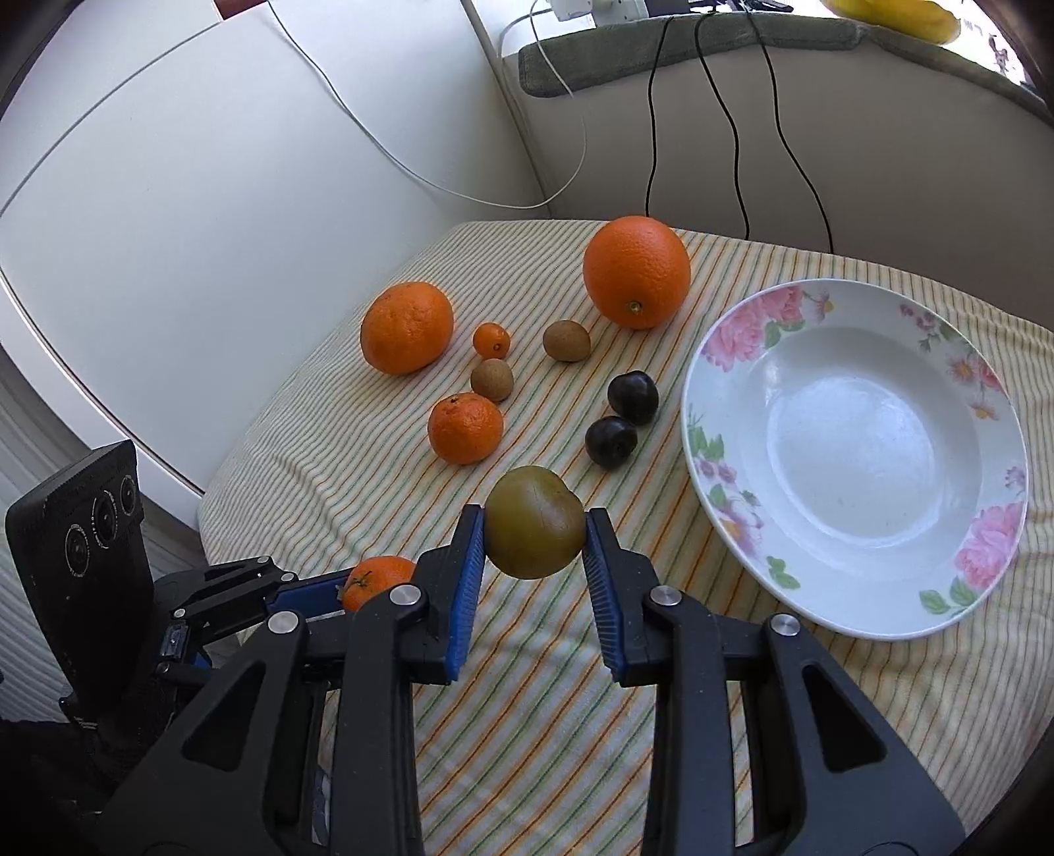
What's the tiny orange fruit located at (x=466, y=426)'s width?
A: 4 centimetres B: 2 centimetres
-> A: 4 centimetres
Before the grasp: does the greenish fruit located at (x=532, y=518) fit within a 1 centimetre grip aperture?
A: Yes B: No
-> B: No
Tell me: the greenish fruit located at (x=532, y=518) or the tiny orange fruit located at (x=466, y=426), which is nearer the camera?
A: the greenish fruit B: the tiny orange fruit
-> A: the greenish fruit
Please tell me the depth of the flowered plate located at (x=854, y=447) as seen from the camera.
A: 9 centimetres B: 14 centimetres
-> B: 14 centimetres
